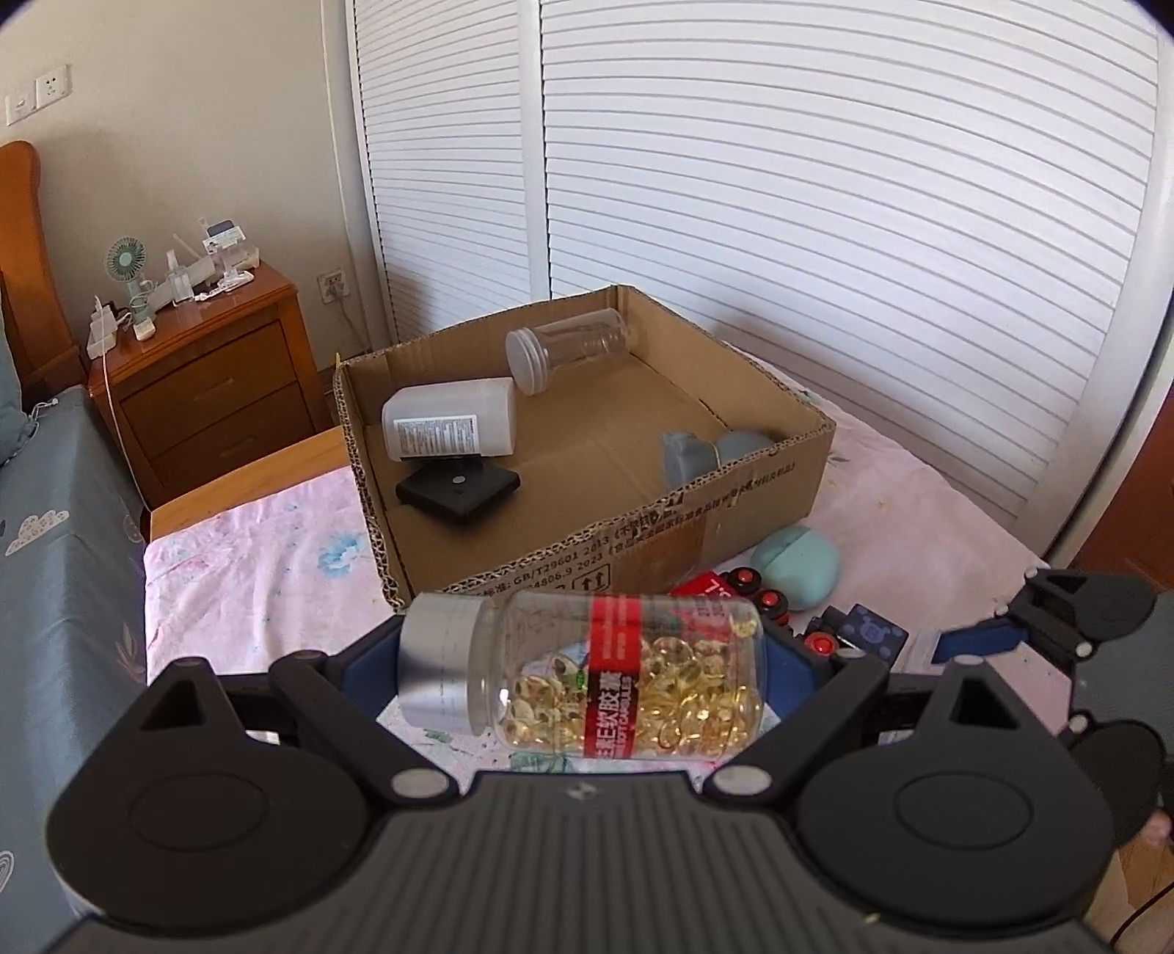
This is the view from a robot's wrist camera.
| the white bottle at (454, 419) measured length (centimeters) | 8.5 |
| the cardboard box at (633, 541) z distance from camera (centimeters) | 24.9 |
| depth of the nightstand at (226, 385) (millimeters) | 909 |
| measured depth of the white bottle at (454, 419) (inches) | 13.0 |
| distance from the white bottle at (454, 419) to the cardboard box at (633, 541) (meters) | 0.147 |
